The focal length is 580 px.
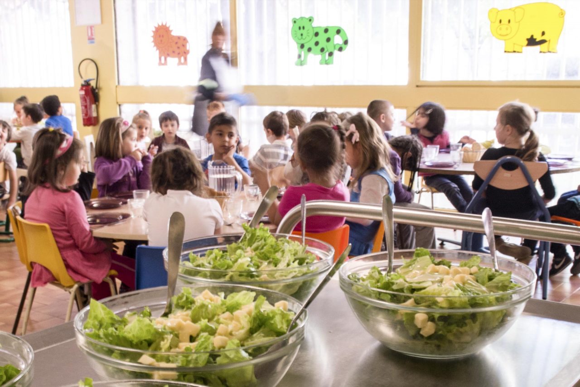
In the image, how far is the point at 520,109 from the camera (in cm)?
404

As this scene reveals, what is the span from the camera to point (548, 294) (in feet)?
12.7

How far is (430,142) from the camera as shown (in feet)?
18.0

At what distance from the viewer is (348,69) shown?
258 inches

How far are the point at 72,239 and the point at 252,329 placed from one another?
2483 mm

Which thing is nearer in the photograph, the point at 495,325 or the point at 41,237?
the point at 495,325

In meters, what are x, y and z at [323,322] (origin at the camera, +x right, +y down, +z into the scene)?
(0.05, 0.21, 0.96)

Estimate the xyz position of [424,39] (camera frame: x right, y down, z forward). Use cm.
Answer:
(140, -160, 606)

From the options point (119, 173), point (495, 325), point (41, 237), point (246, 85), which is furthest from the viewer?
point (246, 85)

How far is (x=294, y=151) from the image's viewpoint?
407cm

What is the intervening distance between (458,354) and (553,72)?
5.35 metres

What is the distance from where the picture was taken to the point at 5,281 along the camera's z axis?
438 centimetres

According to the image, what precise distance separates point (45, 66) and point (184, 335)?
9391 mm

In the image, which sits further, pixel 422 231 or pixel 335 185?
pixel 422 231

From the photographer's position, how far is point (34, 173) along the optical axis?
300 cm

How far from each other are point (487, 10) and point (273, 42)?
2.52 meters

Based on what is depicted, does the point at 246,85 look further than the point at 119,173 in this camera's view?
Yes

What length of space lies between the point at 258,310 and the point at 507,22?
5.54 m

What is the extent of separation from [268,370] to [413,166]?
12.1 ft

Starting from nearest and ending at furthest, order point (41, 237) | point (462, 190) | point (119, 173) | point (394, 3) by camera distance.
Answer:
point (41, 237), point (119, 173), point (462, 190), point (394, 3)

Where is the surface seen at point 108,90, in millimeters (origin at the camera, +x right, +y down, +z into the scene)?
(-2650, -1495, 8516)

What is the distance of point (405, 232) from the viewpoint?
152 inches

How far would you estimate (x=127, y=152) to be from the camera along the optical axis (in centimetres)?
426
